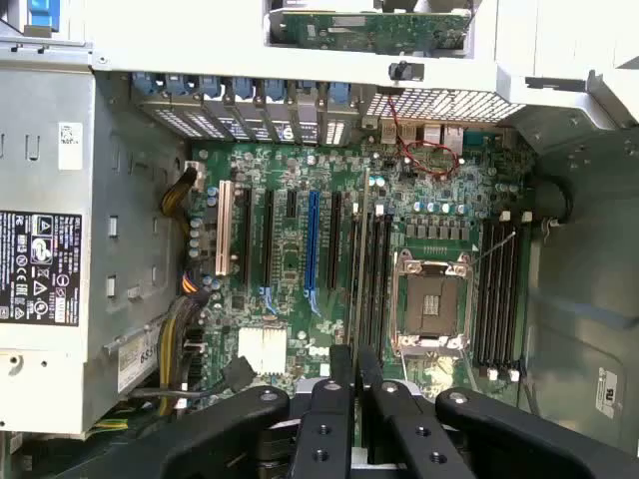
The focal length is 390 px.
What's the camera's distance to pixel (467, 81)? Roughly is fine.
about 213 millimetres
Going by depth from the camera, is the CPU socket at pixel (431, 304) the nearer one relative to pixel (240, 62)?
no
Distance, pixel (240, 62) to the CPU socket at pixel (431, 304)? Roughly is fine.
about 268 millimetres
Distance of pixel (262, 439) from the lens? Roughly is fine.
about 96 millimetres
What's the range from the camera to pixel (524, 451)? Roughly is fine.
about 85 millimetres
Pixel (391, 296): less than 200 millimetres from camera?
no
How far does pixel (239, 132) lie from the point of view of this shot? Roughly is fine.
about 325 millimetres
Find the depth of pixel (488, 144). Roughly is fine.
about 364 millimetres
